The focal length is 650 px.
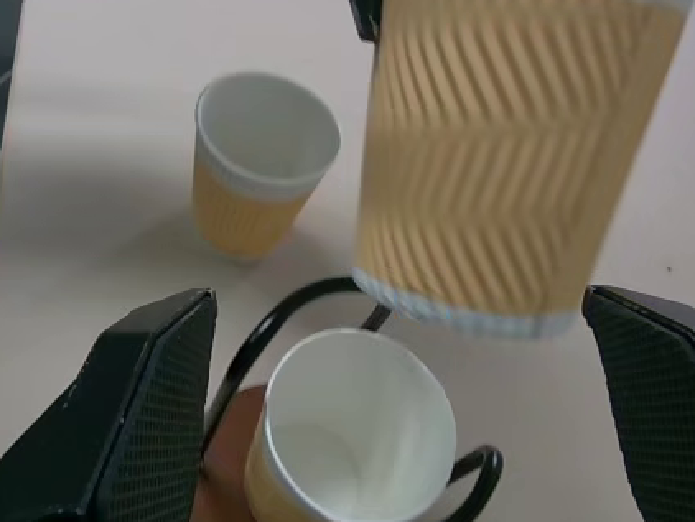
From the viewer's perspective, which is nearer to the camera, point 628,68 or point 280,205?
point 628,68

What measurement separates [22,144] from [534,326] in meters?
0.327

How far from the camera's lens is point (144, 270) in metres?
0.343

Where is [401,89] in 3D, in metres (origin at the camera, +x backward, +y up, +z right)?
(-0.133, 0.035, 0.011)

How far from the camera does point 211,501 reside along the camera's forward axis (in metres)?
0.283

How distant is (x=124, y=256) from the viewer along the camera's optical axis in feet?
1.131

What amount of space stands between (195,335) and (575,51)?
0.270 ft

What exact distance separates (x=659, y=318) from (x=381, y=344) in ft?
0.572

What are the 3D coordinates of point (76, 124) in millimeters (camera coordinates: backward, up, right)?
(-381, 82, -162)

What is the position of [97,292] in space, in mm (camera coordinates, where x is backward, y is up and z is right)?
(-329, -16, -127)

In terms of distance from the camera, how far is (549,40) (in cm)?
11.6

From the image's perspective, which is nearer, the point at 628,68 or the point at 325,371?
the point at 628,68

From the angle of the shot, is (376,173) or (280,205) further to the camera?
(280,205)

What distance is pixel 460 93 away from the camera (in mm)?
124

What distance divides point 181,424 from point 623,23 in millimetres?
100

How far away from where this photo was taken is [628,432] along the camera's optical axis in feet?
0.302

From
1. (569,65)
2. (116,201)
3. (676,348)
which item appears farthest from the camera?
(116,201)

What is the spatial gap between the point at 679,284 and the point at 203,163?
1.159ft

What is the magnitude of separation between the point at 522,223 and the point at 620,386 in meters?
0.041

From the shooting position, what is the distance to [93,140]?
1.242 ft

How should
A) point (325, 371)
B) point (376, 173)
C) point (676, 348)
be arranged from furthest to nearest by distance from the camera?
1. point (325, 371)
2. point (376, 173)
3. point (676, 348)

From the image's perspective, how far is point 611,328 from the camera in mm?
100

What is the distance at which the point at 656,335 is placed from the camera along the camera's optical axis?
0.084m
